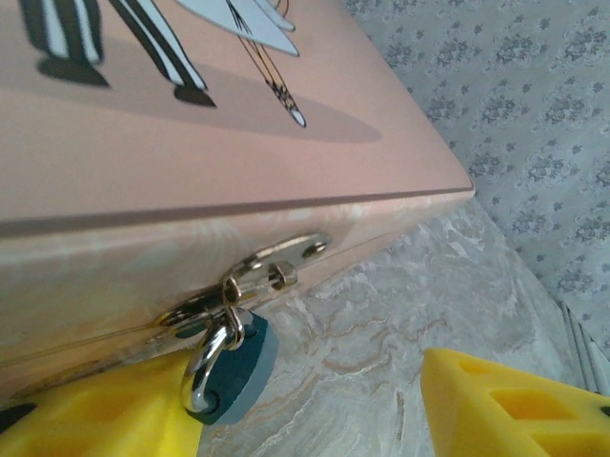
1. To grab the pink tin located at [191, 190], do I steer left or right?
Left, no doubt.
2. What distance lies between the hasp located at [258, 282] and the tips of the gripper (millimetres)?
40 millimetres, roughly.
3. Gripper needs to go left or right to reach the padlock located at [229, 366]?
Pretty sure it's left.
